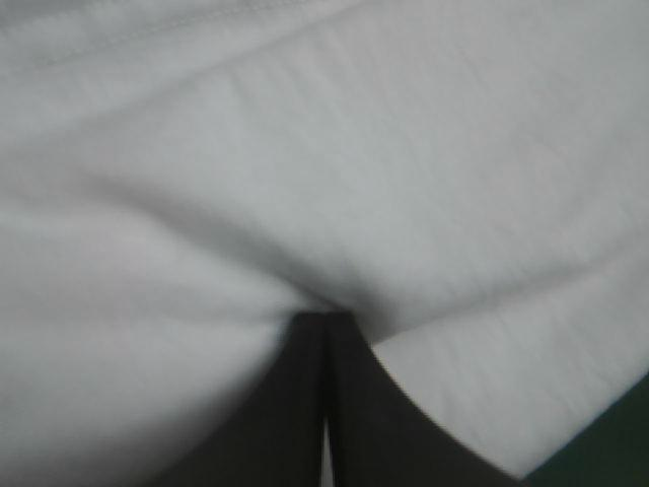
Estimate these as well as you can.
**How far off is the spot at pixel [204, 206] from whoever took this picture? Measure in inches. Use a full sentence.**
In camera coordinates, the spot at pixel [204, 206] has a depth of 4.4 in.

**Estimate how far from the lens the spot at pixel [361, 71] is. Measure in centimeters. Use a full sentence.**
The spot at pixel [361, 71] has a depth from the camera of 13.3 cm.

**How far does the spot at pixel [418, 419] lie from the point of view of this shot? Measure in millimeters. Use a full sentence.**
In camera coordinates, the spot at pixel [418, 419] has a depth of 74 mm.

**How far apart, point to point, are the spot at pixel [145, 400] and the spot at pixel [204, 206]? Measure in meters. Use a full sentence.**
The distance separating the spot at pixel [145, 400] and the spot at pixel [204, 206] is roughly 0.043 m.

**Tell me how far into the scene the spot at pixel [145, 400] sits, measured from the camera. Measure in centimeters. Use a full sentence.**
Measured from the camera, the spot at pixel [145, 400] is 10.7 cm away.

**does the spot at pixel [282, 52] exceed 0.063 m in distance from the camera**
Yes.

